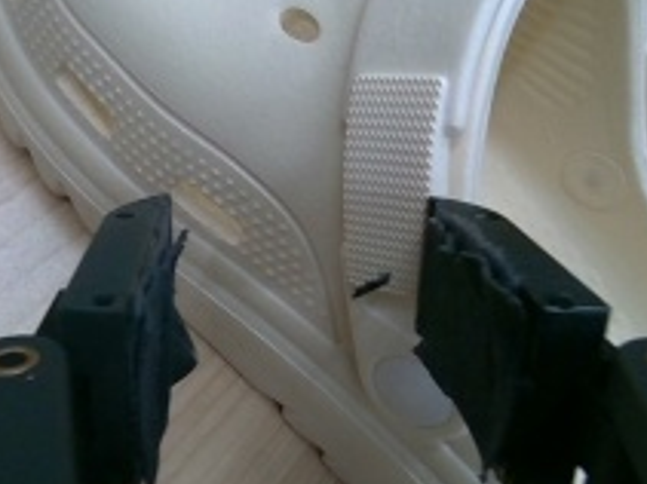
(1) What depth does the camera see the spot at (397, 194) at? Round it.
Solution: Approximately 10 cm.
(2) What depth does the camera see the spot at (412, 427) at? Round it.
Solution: Approximately 13 cm.
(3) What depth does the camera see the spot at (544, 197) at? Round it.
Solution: Approximately 18 cm.
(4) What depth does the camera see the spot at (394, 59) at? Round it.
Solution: Approximately 11 cm.
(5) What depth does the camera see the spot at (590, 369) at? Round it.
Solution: Approximately 8 cm.
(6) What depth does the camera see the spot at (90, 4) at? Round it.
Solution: Approximately 13 cm.
